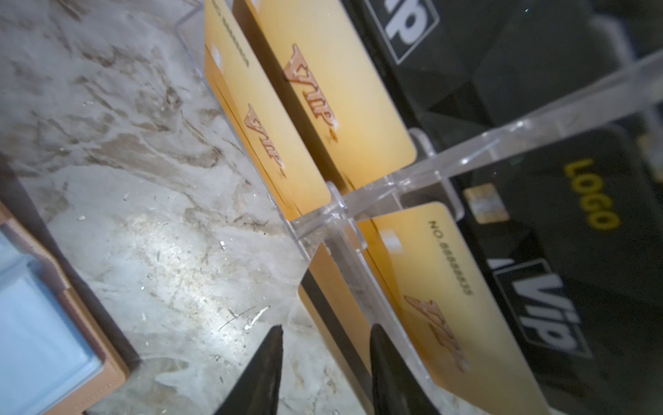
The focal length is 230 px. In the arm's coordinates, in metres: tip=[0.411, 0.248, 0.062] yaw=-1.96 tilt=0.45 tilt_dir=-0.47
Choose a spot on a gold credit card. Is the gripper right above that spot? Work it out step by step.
Gold credit card: at (247, 97)
Where the gripper would land: (325, 297)
Gap right in the picture ≈ -0.035 m
Gap up in the picture ≈ 0.093 m
Picture right, in the arm's axes = (cos(yaw), sin(yaw)) = (cos(-1.96), sin(-1.96)) = (-0.379, -0.925)
Picture up, in the arm's axes = (-sin(yaw), cos(yaw)) = (0.925, -0.379)
Move = gap right × picture right + gap up × picture up = -0.035 × (-0.379, -0.925) + 0.093 × (0.925, -0.379) = (0.099, -0.003) m
Goal = tip + move = (0.411, 0.248) + (0.099, -0.003) = (0.510, 0.245) m
Length of the move = √(0.099² + (-0.003)²) = 0.099 m
Lined up (within 0.02 m)? 0.099 ≥ 0.02, so no
